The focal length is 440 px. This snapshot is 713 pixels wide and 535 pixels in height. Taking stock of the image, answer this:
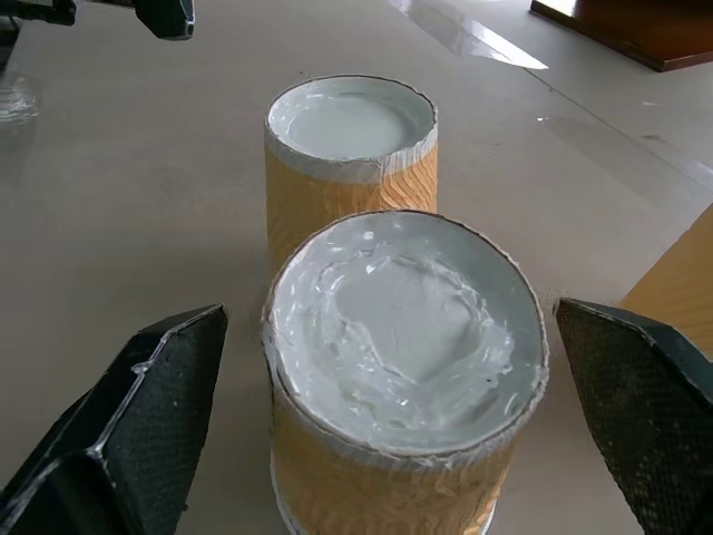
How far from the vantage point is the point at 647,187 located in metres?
0.23

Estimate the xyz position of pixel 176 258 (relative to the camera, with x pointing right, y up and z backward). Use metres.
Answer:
(-0.080, 0.005, -0.203)

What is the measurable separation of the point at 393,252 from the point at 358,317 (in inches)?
0.80

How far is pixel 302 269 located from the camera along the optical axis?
83mm

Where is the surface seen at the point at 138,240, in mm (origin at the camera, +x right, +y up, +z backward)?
(-102, 14, -211)

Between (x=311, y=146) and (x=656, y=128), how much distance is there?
0.852 ft

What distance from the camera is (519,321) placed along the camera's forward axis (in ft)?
0.28

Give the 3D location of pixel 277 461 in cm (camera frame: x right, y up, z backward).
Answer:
(-1.6, -4.3, -9.6)

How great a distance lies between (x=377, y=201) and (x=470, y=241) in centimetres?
3.6

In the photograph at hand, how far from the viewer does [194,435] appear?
0.08m

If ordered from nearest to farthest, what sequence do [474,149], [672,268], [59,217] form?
[672,268], [59,217], [474,149]

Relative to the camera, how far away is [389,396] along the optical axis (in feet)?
0.23

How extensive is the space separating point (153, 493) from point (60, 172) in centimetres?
24.4

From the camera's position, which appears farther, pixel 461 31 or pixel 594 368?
pixel 461 31

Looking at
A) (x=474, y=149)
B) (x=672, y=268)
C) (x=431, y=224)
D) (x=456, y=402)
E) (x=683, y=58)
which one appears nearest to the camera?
(x=456, y=402)

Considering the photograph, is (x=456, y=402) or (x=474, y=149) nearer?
(x=456, y=402)

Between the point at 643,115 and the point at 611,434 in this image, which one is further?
the point at 643,115

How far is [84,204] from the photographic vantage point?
229mm

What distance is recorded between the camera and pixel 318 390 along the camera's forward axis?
0.231 feet

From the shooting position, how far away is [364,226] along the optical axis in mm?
96

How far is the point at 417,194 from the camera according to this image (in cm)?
12.9

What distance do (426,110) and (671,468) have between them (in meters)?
0.11

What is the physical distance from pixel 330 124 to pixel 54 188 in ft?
0.61
